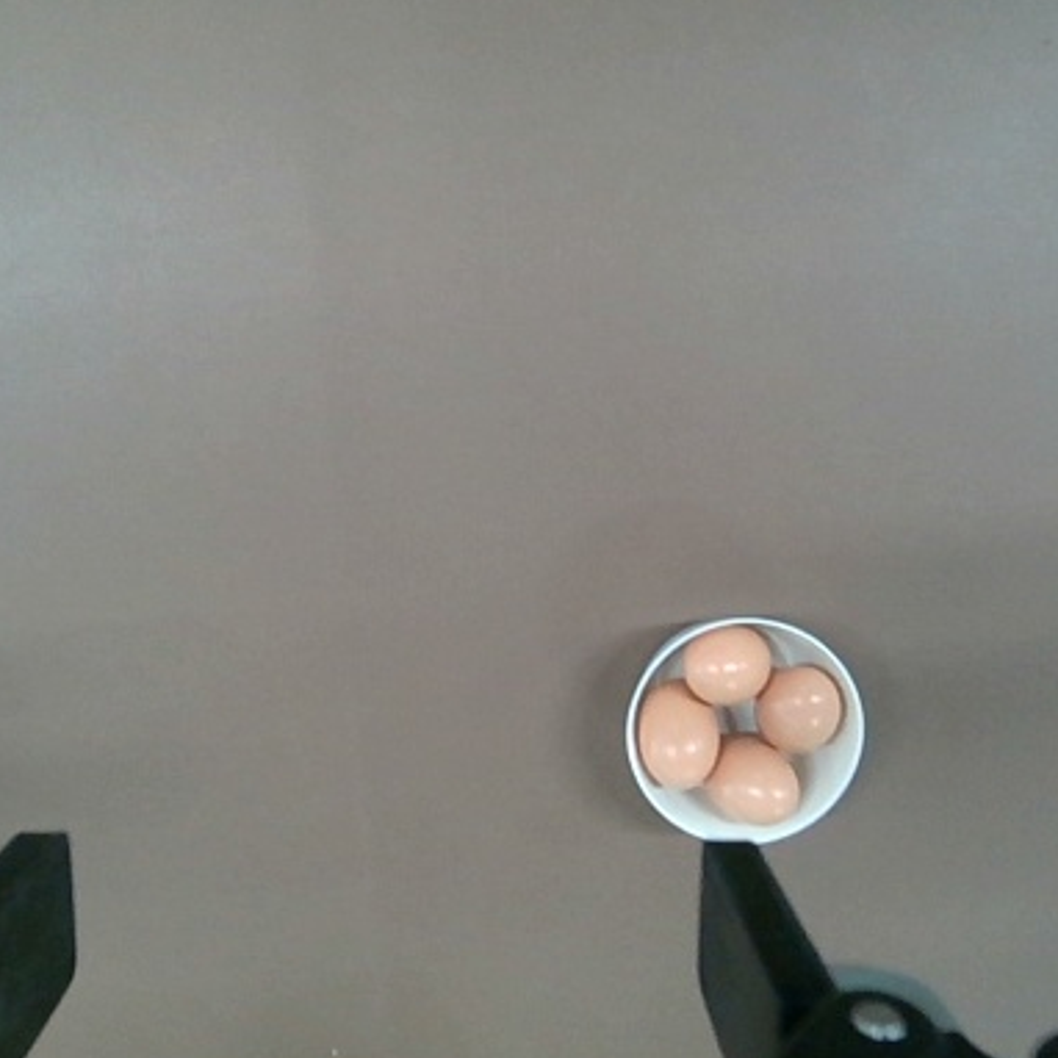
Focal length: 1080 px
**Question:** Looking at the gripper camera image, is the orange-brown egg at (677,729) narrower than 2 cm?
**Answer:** no

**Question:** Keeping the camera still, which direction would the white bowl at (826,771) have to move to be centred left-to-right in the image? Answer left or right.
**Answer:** left

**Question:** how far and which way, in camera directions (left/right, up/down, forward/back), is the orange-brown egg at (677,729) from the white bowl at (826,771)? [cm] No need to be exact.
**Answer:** left: 8 cm, up: 2 cm and back: 1 cm

